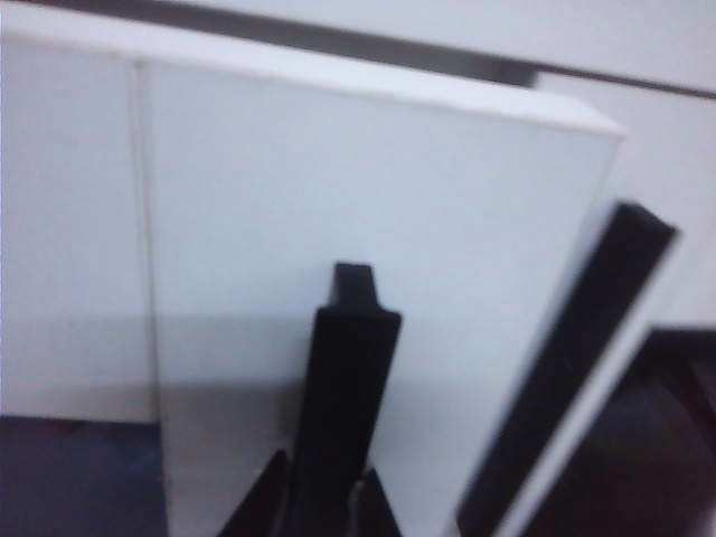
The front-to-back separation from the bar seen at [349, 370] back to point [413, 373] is 2.4 centimeters.
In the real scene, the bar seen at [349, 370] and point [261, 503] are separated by 2.5 centimeters, point to point.
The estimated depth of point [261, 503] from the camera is 7.9 centimeters.
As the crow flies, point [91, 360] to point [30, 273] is 2.0 centimeters.
